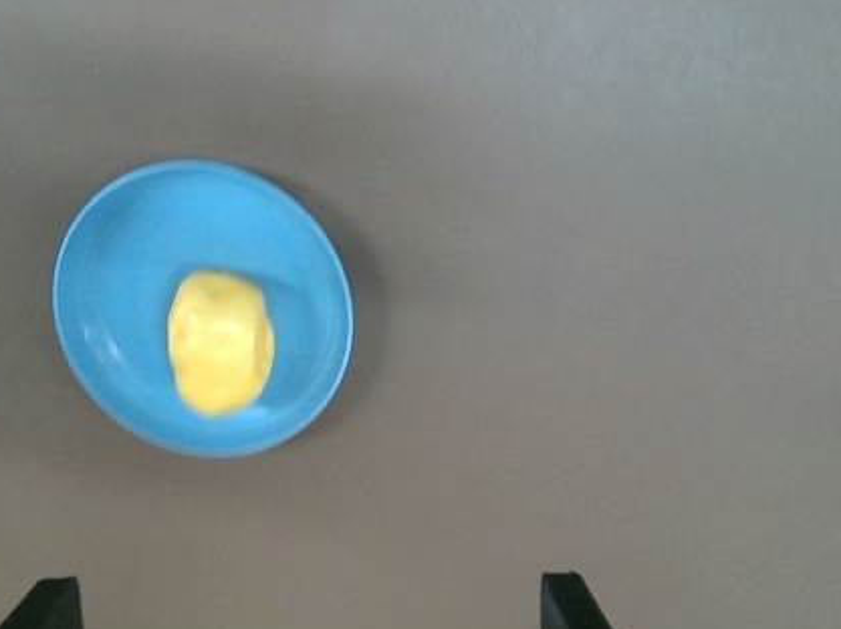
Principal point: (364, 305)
Q1. position of the yellow potato wrt camera, x right, y down, z forward, units millimeters?
A1. [-88, 23, 471]

